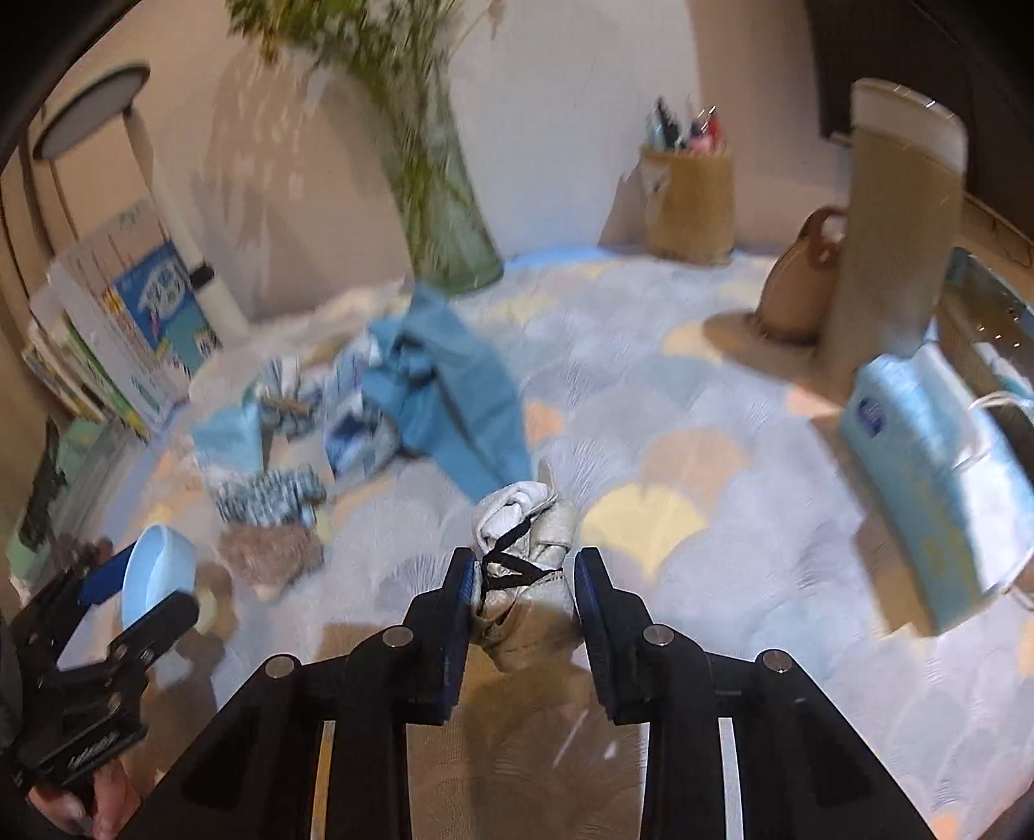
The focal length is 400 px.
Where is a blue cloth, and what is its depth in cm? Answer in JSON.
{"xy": [443, 386], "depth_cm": 19.5}
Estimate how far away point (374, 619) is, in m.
0.162
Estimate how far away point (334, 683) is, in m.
0.064
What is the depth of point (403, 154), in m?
0.267
